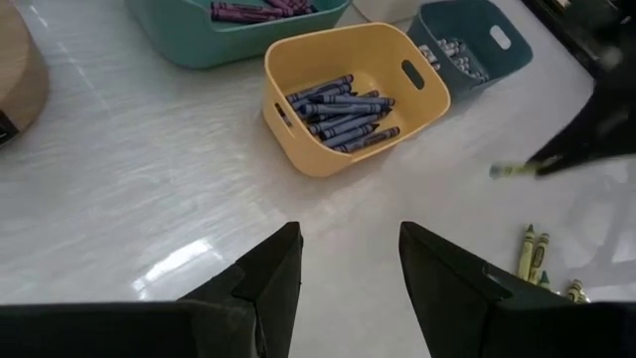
fingertips to the teal bin located at (202,43), full move in tool frame pls
A. right: 100 millimeters, down: 72 millimeters, forward: 167 millimeters
B. left: 100 millimeters, down: 72 millimeters, forward: 167 millimeters
C. left: 100 millimeters, up: 72 millimeters, forward: 167 millimeters
D. right: 100 millimeters, up: 72 millimeters, forward: 167 millimeters
-> C. left: 100 millimeters, up: 72 millimeters, forward: 167 millimeters
distance left right from fingers to the yellow bin located at (370,51)?
A. left: 38 millimeters
B. right: 38 millimeters
-> B. right: 38 millimeters
Q: how far are the fingertips from the blue crayon located at (372,139)?
A. 207 millimeters
B. 96 millimeters
C. 448 millimeters
-> A. 207 millimeters
